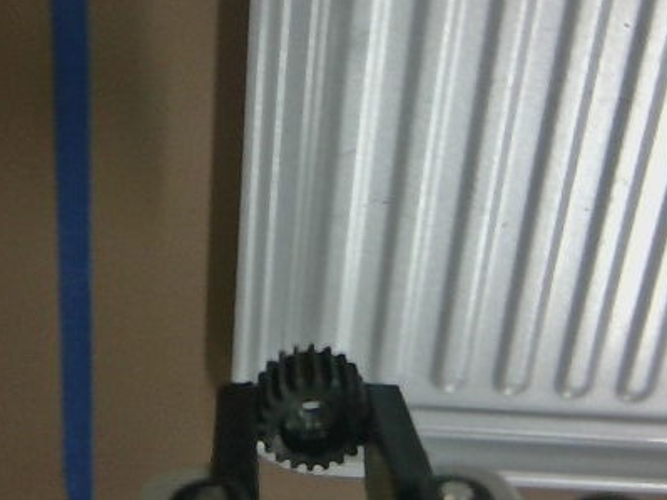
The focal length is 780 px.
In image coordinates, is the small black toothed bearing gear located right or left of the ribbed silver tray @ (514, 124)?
left

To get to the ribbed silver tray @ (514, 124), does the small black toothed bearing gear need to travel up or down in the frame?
up

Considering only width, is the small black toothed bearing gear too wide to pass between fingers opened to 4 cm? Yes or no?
no

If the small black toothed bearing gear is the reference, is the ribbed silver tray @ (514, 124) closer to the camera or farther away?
farther

